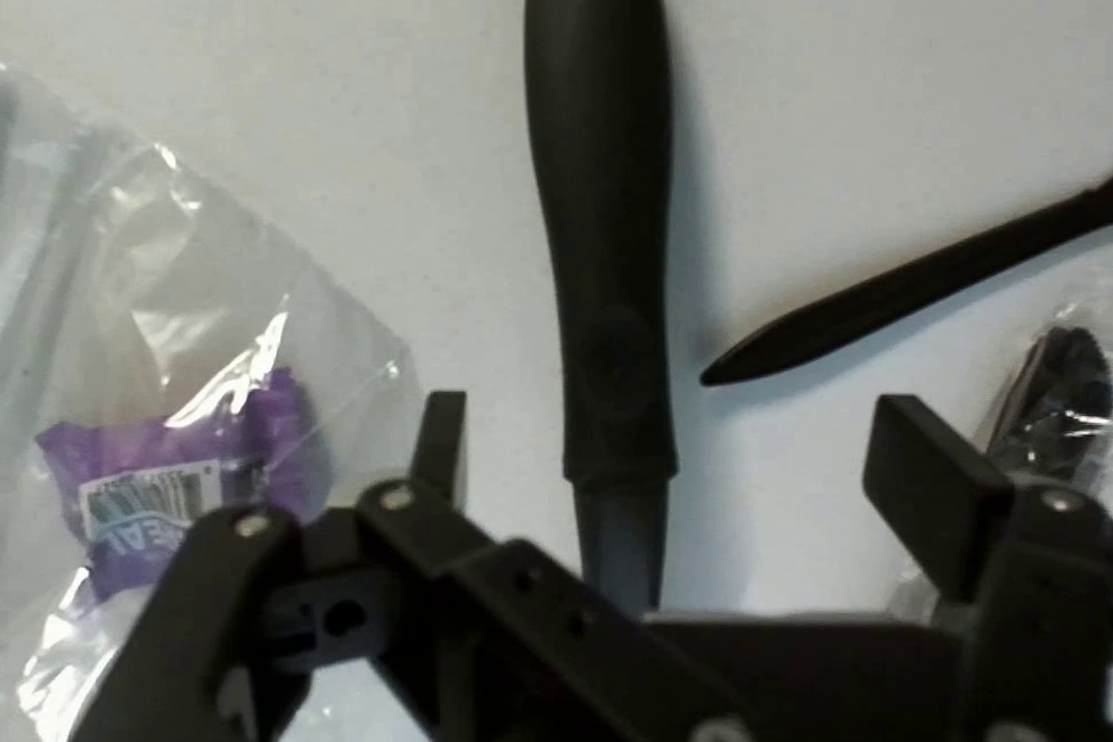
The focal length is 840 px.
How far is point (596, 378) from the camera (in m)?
0.17
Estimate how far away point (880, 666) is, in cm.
8.9
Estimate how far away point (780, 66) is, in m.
0.18
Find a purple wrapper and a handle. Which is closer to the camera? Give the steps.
Purple wrapper: pixel (146, 473), depth ≈ 18.1 cm
Handle: pixel (597, 60), depth ≈ 16.1 cm
Depths: 16.1 < 18.1
Closer: handle
